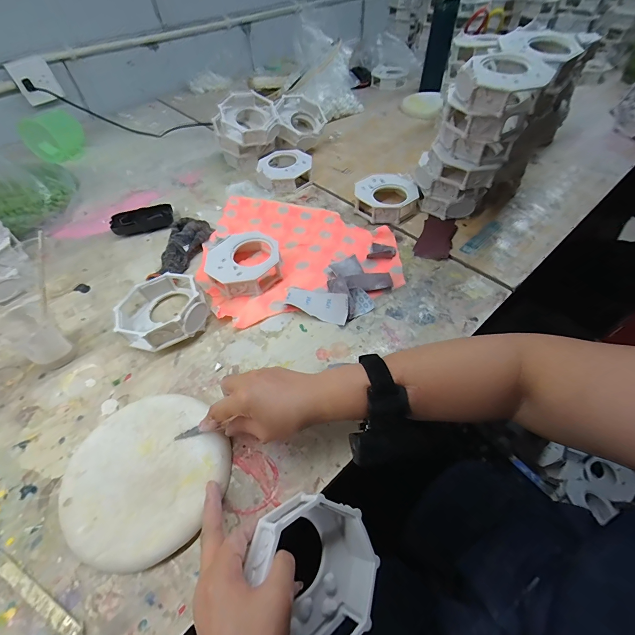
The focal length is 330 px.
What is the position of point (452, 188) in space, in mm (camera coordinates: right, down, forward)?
(231, -221, 558)

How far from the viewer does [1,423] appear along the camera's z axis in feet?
1.285

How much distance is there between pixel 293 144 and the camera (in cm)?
73.8

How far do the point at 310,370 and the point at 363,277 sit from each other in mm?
173

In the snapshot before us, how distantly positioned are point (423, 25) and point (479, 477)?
1.347 meters

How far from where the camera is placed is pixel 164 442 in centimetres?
35.3

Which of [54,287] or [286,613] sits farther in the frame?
[54,287]

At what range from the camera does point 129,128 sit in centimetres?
92.2

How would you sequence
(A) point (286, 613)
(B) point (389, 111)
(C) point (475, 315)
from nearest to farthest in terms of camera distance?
(A) point (286, 613)
(C) point (475, 315)
(B) point (389, 111)

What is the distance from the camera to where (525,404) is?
288 mm

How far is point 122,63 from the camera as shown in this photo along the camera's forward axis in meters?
0.946

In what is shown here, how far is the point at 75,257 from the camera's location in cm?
58.7

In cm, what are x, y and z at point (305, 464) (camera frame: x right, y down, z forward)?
(-1.3, 15.8, 35.2)

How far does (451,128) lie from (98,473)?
25.48 inches

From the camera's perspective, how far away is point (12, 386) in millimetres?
425

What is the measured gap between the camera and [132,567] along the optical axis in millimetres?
293

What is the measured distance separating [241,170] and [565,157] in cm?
73.0

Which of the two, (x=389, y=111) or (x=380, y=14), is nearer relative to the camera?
(x=389, y=111)

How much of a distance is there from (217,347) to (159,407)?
0.350 ft

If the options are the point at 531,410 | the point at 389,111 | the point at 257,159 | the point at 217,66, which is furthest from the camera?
the point at 217,66

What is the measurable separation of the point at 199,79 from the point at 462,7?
845 millimetres

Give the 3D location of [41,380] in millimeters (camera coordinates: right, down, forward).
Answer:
(-362, 83, 429)

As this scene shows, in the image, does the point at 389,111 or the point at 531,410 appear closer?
the point at 531,410
